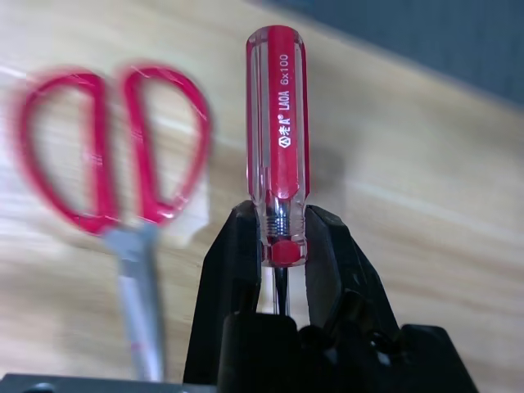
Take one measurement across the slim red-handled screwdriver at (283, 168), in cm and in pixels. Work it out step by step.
True span ≈ 2.3 cm
Opposite edges: (247, 168), (309, 168)
Apparent span = 309 − 247 = 62 px
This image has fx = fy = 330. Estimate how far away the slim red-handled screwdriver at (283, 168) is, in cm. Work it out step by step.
Distance = focal length × true span ÷ apparent span = 330 × 2.3 ÷ 62 = 12.2 cm
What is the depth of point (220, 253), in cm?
9.5
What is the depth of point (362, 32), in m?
0.21
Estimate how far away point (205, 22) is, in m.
0.20
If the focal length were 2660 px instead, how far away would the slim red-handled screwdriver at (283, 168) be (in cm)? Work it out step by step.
Distance = focal length × true span ÷ apparent span = 2660 × 2.3 ÷ 62 = 98.7 cm
